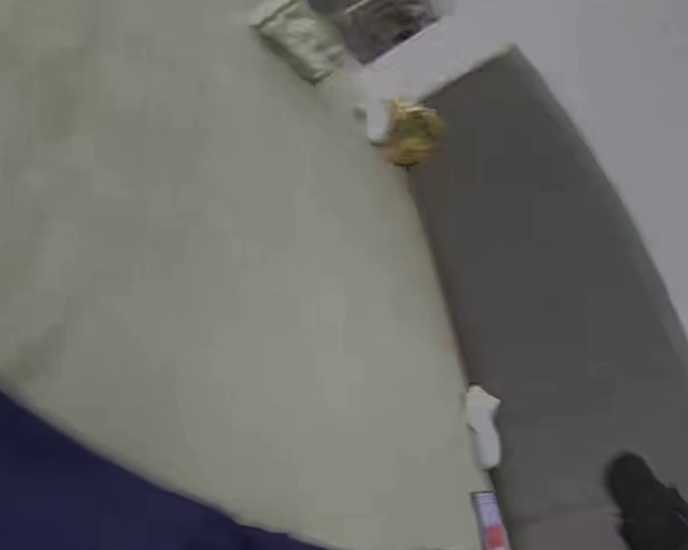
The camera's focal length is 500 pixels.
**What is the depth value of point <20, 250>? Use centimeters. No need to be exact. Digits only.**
23

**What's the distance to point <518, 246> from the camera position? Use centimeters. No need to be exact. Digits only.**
88

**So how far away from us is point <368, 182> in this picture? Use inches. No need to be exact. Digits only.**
33

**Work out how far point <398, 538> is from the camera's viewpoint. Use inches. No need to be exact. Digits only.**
17

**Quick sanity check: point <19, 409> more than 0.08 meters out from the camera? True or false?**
True

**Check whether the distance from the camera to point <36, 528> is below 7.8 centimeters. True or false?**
False

